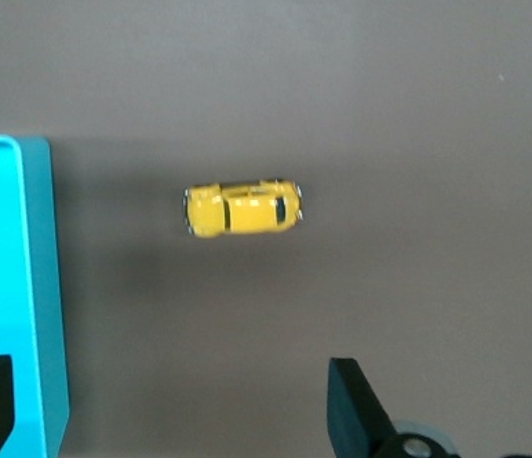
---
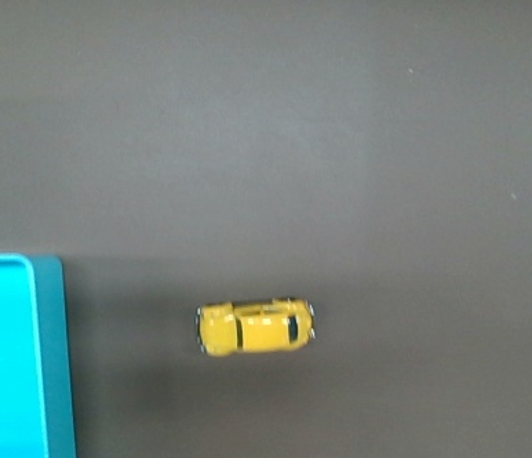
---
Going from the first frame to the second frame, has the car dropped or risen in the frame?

dropped

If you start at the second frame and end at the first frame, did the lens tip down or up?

down

